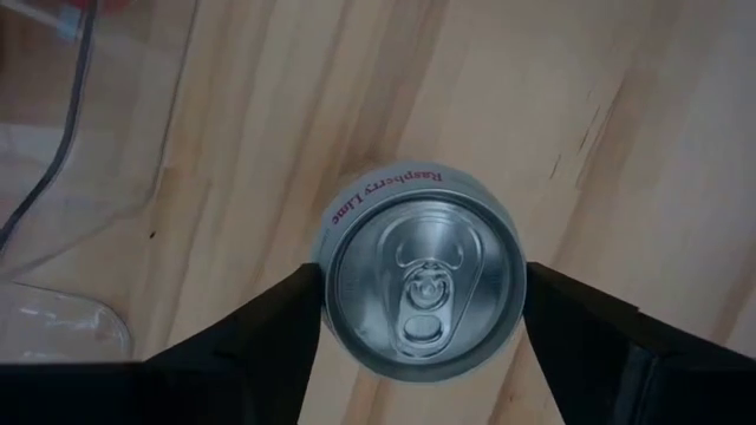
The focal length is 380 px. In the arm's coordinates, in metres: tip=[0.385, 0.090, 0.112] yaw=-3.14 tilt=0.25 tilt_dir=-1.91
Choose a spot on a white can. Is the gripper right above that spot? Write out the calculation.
White can: at (422, 281)
Spot straight below the gripper: (416, 283)
Gap right in the image ≈ 0.000 m
Gap up in the image ≈ 0.003 m
Image right, in the arm's axes = (cos(yaw), sin(yaw)) = (cos(-3.14), sin(-3.14)) = (-1.000, -0.002)
Image up, in the arm's axes = (-sin(yaw), cos(yaw)) = (0.002, -1.000)
Move = gap right × image right + gap up × image up = 0.000 × (-1.000, -0.002) + 0.003 × (0.002, -1.000) = (0.000, -0.003) m
New position = tip + move = (0.385, 0.090) + (0.000, -0.003) = (0.385, 0.087) m
Distance to move = √(0.000² + (-0.003)²) = 0.003 m
Lined up (within 0.02 m)? 0.003 < 0.02, so yes
